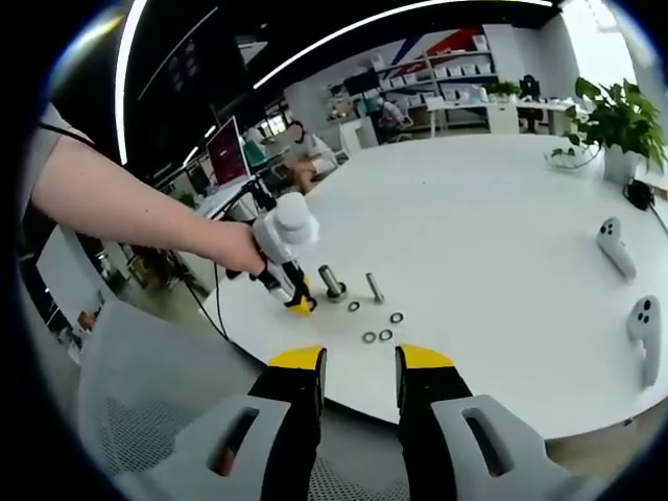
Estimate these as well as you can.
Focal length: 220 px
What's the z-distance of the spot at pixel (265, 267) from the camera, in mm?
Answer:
281mm
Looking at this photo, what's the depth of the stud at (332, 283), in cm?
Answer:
35.0cm
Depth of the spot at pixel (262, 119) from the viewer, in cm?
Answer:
425.6cm
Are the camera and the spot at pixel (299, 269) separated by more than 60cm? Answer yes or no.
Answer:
no
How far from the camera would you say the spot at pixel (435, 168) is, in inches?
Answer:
26.5in
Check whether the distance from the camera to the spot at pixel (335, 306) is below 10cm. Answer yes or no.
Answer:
no
